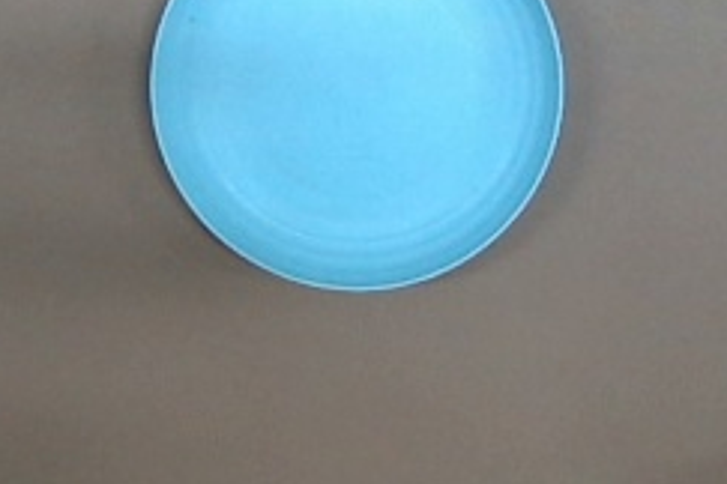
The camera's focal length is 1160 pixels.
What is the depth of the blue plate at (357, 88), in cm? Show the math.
Actual size ≈ 20.1 cm
Edges: (148, 88), (563, 88)
Apparent size = 563 - 148 = 415 px
Distance = focal length · actual size / apparent size = 1160 · 20.1 / 415 = 56.2 cm
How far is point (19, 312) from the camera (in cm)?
59.5
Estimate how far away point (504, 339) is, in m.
0.601
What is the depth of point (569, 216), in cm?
58.9
